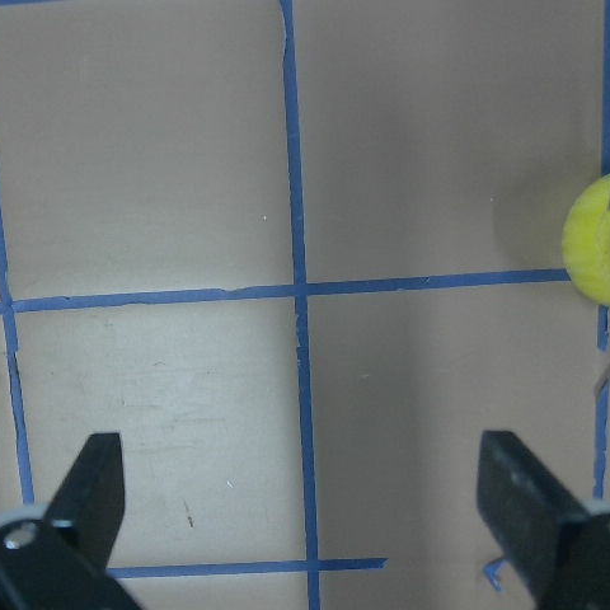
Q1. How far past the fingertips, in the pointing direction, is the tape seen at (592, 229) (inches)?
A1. 11.2

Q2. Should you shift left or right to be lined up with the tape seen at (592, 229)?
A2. right

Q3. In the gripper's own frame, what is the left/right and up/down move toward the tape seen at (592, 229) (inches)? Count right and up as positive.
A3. (8.8, 1.4)

